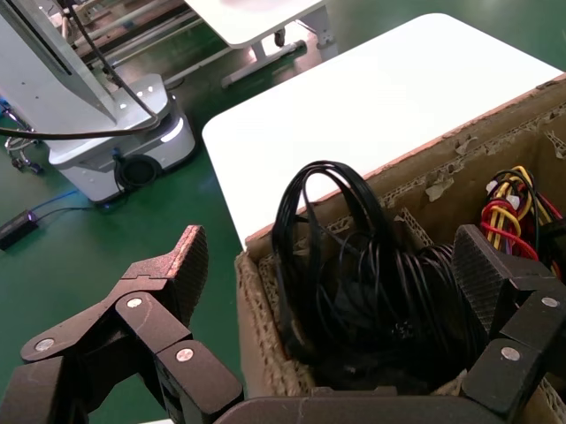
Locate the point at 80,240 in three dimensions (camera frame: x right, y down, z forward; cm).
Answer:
(-95.2, 13.6, 186.2)

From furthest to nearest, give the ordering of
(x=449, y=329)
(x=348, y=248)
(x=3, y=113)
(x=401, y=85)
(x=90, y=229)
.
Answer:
1. (x=3, y=113)
2. (x=90, y=229)
3. (x=401, y=85)
4. (x=348, y=248)
5. (x=449, y=329)

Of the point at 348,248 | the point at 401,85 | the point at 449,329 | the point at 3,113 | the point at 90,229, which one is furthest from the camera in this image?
the point at 3,113

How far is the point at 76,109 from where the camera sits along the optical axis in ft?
5.291

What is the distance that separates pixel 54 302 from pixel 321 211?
1.789 m

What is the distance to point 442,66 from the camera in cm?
69.7

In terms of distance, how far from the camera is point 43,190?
7.369ft

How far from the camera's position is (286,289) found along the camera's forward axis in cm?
19.7

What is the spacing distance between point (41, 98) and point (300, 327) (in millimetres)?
1733

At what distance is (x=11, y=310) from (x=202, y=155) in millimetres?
1076

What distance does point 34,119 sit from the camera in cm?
161.1

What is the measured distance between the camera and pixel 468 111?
23.78 inches

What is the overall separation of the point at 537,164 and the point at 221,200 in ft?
5.051

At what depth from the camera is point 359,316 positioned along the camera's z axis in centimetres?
18.5

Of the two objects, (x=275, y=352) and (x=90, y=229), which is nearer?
(x=275, y=352)

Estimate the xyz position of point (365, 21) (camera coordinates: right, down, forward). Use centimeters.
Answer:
(49.0, -112.7, 225.9)

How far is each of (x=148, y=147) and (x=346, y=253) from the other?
5.658 ft

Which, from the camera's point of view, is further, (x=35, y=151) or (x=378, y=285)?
(x=35, y=151)

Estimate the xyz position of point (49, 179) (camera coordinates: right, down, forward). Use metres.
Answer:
(-1.357, -0.187, 2.301)

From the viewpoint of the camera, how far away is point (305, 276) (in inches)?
7.79

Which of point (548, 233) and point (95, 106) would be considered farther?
point (95, 106)

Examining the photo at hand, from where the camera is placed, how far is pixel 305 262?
20.7 cm

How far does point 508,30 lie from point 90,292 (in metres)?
2.231
